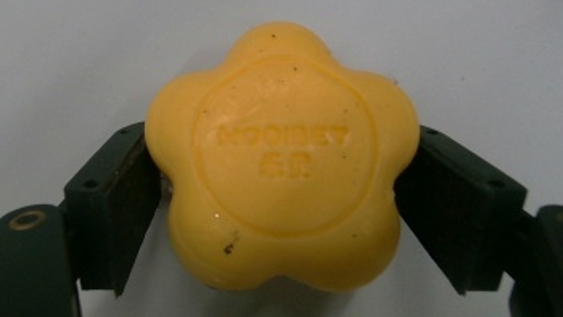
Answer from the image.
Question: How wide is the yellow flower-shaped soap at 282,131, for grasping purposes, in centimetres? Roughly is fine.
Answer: Probably around 5 centimetres.

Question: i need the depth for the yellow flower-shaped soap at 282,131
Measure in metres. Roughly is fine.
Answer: I'd say 0.07 metres.

